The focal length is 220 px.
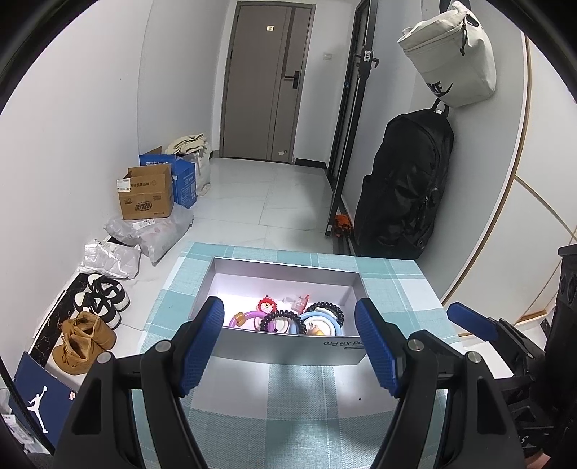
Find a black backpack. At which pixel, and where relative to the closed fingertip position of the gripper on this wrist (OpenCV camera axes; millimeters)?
(404, 188), offset (272, -169, 323)

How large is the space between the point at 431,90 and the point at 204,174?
142.4 cm

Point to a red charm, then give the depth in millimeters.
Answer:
[266,306], 258 millimeters

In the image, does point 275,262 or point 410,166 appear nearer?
point 275,262

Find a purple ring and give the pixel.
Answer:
(249, 316)

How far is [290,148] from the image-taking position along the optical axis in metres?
2.294

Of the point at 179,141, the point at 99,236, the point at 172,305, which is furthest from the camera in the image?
the point at 179,141

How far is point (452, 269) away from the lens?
427 millimetres

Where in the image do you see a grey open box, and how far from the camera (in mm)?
[288,348], 192 mm

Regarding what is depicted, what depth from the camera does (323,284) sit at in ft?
0.893

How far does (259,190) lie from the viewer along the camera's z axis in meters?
1.661

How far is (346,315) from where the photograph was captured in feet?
0.907

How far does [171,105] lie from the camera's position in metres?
1.160

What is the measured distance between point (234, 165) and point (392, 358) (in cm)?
229.3

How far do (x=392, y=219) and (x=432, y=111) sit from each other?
33.0 cm

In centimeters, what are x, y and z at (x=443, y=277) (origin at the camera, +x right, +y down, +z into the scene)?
(39.0, 8.0, 45.5)

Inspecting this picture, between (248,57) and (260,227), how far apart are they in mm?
1929

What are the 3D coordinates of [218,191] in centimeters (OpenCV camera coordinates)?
(-51.6, -40.8, 156.8)

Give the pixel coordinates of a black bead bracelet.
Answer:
[281,318]

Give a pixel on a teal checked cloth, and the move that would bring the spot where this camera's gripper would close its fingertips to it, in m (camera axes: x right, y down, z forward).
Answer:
[288, 392], offset (0.001, 0.111, 0.057)

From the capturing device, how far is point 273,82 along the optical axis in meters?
1.856

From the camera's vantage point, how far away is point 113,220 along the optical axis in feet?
2.713

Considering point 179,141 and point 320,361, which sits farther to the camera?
point 179,141
